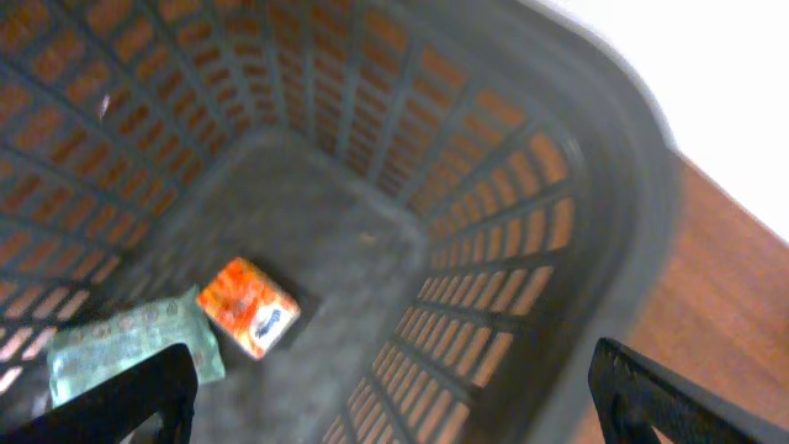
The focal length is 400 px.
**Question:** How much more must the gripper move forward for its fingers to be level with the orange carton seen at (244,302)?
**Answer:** 20.1 centimetres

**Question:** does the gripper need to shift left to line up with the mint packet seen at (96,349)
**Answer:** yes

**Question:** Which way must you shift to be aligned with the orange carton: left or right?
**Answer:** left

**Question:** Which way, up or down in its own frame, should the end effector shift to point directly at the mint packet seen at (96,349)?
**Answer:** down

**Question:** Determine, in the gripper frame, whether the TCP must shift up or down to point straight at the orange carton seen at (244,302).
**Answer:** down

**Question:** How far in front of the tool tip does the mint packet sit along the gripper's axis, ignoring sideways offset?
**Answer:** 16.4 centimetres

